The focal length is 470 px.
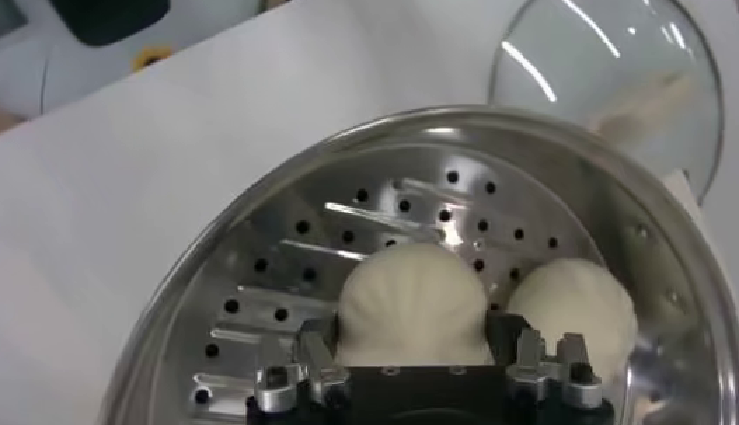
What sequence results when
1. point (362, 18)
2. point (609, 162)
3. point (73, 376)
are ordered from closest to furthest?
point (609, 162) < point (73, 376) < point (362, 18)

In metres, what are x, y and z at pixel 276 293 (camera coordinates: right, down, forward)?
(-0.047, 0.042, 0.240)

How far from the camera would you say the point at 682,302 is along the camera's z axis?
238 mm

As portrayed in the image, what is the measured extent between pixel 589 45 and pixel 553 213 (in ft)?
0.917

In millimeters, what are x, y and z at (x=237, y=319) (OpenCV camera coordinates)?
(-66, 53, 236)

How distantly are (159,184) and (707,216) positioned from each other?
544 mm

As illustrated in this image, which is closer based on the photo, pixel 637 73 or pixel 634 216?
pixel 634 216

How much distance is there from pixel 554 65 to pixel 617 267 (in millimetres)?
259

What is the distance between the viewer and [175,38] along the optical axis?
874 millimetres

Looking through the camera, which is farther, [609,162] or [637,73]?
[637,73]

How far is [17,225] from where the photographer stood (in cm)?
34.2

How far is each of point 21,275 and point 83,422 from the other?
0.380 feet

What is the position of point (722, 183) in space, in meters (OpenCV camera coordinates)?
(0.391, -0.033, 0.491)

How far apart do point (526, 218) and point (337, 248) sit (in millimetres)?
113

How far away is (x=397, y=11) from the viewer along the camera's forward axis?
41.9 cm

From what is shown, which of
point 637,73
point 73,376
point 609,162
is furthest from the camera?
point 637,73

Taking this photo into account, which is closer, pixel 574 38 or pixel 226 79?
pixel 226 79

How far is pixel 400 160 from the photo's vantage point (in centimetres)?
25.2

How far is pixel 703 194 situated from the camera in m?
0.485

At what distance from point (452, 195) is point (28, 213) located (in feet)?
0.994

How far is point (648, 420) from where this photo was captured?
10.53 inches

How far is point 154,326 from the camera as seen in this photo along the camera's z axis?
162 millimetres

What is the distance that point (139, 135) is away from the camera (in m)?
0.364
